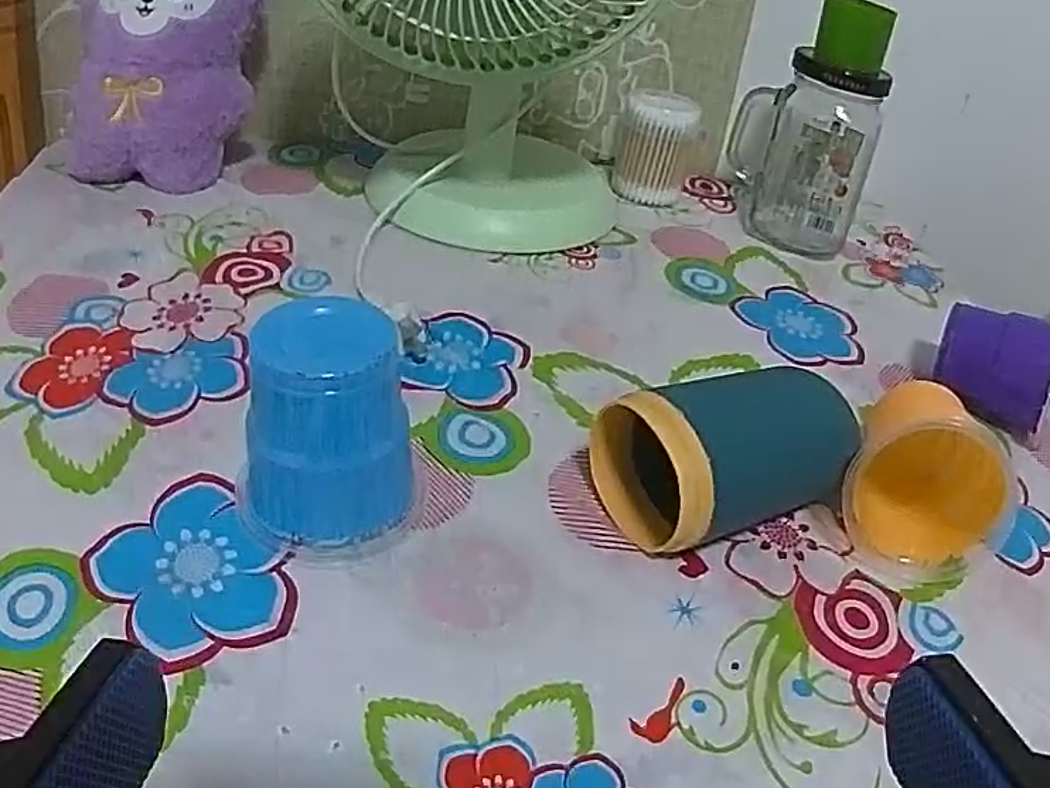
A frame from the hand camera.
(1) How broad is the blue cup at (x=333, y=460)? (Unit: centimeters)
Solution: ~5.8 centimeters
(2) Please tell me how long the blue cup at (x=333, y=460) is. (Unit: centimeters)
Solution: ~9.3 centimeters
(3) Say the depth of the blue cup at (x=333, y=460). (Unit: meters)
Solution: ~0.301 meters
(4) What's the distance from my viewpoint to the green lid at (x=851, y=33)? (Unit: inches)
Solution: ~20.7 inches
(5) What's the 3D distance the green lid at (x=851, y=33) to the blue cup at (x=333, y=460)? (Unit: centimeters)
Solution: ~45.5 centimeters
